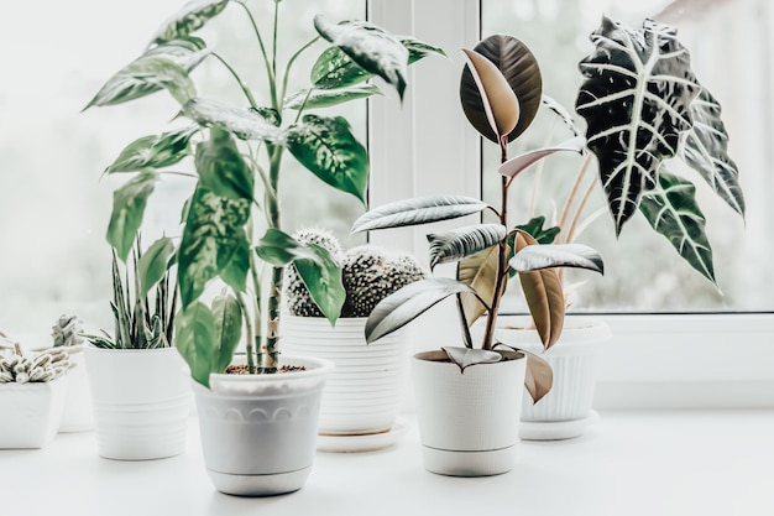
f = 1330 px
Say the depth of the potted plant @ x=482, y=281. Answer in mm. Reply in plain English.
Seen from the camera, the potted plant @ x=482, y=281 lies at a depth of 1542 mm.

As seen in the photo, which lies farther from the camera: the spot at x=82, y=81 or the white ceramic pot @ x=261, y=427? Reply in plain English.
As for the spot at x=82, y=81 and the white ceramic pot @ x=261, y=427, the farther away is the spot at x=82, y=81.

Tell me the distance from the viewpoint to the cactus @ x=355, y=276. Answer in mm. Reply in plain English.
The depth of the cactus @ x=355, y=276 is 1616 mm.

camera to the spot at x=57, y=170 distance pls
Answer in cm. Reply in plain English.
Looking through the camera, the spot at x=57, y=170 is about 182.9 cm away.

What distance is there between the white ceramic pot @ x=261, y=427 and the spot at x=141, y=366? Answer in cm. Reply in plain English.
The direct distance between the white ceramic pot @ x=261, y=427 and the spot at x=141, y=366 works out to 22.8 cm.

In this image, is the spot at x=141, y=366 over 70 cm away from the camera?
Yes.

